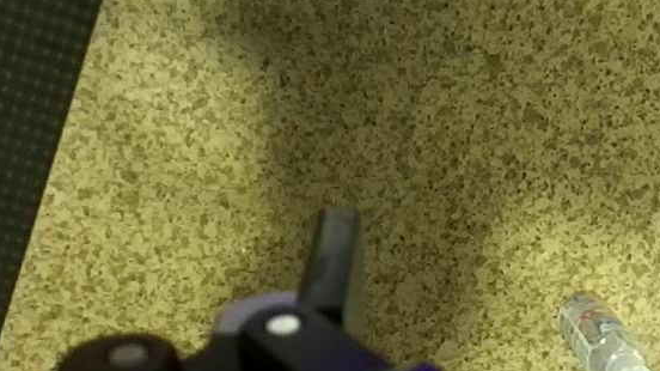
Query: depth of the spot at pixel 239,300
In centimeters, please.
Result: I'd estimate 55.2cm.
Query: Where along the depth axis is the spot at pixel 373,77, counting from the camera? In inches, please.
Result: About 20.3in.
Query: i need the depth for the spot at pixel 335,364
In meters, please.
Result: 0.109m or so.
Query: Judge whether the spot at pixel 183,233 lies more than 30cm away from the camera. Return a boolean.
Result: true
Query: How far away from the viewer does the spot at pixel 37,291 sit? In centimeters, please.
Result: Its depth is about 54.6cm.
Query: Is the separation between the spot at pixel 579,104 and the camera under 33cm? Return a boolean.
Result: false
